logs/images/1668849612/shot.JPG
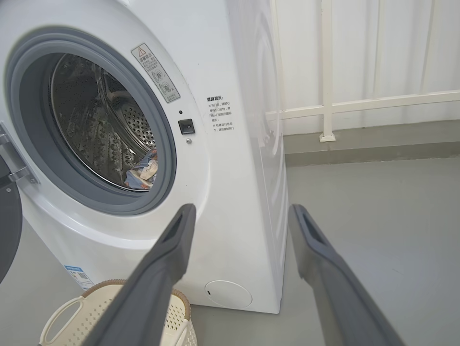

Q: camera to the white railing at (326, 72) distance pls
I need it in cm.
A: 93.3
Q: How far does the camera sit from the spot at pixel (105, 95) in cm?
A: 68.3
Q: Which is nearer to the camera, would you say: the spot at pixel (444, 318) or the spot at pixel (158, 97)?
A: spot at pixel (158, 97)
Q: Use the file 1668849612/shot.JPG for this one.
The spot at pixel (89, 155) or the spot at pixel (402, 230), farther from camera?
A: spot at pixel (402, 230)
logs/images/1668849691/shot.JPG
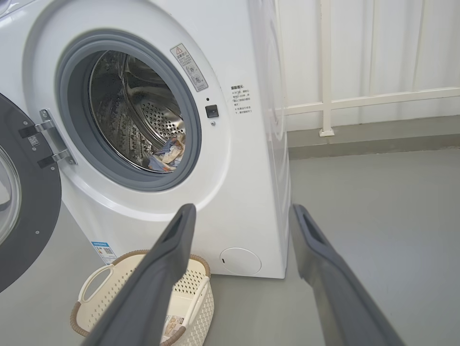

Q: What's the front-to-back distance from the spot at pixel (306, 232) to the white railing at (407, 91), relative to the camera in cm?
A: 93.3
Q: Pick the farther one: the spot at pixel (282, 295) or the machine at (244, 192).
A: spot at pixel (282, 295)
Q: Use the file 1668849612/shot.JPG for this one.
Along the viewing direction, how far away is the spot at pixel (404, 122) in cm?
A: 103.7
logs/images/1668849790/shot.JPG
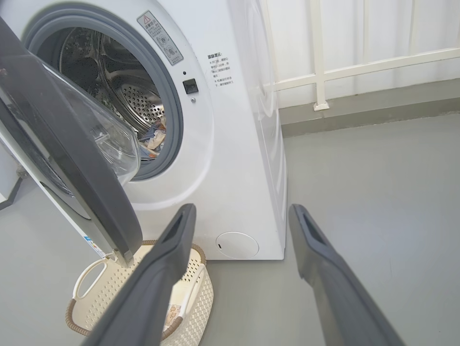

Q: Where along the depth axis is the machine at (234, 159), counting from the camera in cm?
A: 41.8
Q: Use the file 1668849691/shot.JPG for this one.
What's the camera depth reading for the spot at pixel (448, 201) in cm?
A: 72.0
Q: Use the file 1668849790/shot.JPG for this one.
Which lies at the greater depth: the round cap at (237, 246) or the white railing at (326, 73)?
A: white railing
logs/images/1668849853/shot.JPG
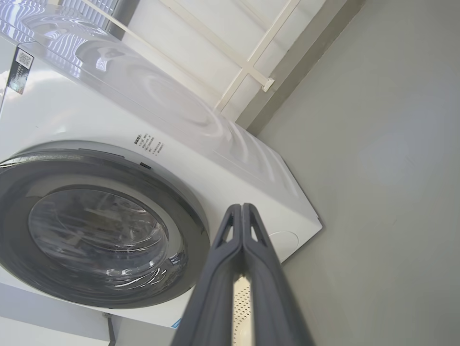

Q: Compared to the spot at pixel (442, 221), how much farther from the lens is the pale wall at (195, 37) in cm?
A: 63.1
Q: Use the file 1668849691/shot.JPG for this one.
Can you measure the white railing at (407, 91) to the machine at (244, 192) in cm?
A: 101.2
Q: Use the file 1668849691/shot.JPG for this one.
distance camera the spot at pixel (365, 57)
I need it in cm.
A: 98.4
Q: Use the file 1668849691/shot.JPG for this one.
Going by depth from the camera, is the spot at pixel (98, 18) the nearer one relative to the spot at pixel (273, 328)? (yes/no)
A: Yes
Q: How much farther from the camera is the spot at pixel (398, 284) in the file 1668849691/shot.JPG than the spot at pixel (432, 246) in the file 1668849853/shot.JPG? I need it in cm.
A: 14.6
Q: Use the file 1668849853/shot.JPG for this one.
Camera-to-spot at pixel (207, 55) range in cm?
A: 104.6
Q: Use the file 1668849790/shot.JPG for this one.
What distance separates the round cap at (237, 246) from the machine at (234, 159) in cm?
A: 23.8
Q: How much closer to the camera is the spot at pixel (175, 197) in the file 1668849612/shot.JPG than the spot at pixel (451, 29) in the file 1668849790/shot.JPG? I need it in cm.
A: 45.2
